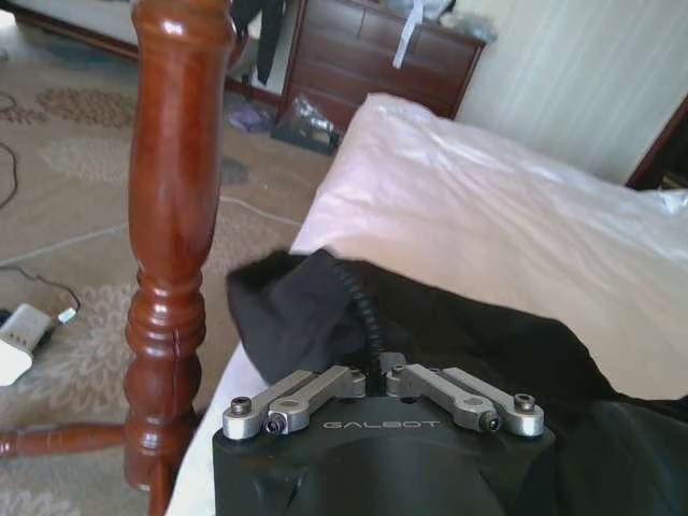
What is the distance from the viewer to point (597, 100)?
3.12 metres

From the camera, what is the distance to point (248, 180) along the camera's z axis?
6.846ft

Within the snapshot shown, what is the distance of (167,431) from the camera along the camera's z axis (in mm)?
684

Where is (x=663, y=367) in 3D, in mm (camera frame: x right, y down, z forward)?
(400, 130, 529)

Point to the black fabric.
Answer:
(296, 312)

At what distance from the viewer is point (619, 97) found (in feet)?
10.12

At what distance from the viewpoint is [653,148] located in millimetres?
3186

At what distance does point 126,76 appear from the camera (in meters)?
2.86

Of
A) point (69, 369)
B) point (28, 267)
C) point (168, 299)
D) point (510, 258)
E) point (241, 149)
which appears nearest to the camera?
point (168, 299)

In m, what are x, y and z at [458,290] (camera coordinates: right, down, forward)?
(0.138, 0.033, 0.522)

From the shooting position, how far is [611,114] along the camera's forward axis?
3.15 meters

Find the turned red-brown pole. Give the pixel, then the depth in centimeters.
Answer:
[172,237], 47.9 centimeters

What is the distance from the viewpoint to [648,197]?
1.52m

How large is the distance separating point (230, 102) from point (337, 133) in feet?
2.60

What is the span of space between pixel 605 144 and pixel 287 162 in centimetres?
251.9

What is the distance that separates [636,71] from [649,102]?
0.26m

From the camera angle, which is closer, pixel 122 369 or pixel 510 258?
pixel 510 258

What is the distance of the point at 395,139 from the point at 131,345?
766mm

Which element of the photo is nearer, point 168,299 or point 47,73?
point 168,299
